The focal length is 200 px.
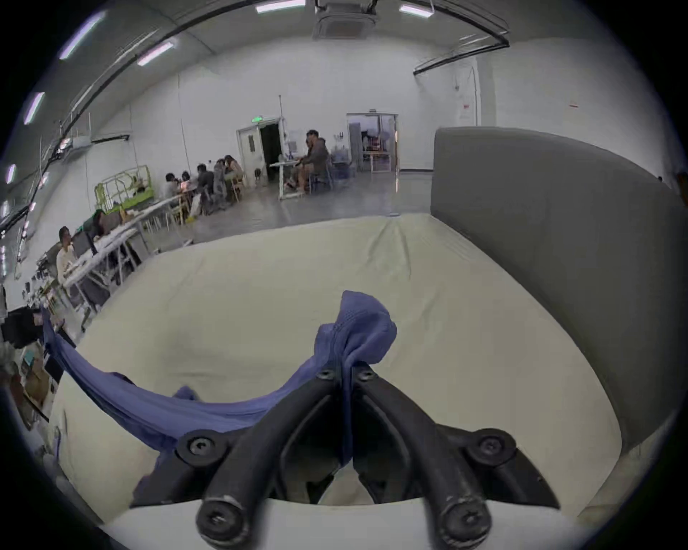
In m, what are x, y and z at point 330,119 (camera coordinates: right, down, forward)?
(-0.423, -4.822, 5.110)

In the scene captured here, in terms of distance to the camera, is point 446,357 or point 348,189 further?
point 348,189

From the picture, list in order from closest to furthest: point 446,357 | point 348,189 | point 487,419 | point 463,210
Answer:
point 487,419, point 446,357, point 463,210, point 348,189

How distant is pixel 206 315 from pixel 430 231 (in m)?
0.977

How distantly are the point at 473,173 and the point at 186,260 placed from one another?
56.54 inches

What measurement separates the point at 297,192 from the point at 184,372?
4131 mm

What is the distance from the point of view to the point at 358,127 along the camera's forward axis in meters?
5.390

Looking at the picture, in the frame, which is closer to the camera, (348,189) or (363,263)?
(363,263)

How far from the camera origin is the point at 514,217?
518mm

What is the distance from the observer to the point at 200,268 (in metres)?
0.787

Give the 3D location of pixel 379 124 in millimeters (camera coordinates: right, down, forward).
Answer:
(1151, -4894, 5403)

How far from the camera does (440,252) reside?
0.731m

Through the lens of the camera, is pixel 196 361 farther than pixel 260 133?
No

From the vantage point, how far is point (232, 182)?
4.129m

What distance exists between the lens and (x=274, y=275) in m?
0.689

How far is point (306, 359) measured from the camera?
1.348 ft

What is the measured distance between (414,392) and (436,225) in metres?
0.863

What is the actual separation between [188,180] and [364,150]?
5.254 meters

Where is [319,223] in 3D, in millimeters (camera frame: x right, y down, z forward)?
(-132, -281, 1075)

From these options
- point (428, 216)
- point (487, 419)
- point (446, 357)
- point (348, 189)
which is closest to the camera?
point (487, 419)

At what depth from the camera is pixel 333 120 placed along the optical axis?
5.132 meters

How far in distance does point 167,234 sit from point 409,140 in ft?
24.701

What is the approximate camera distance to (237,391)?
0.342 meters
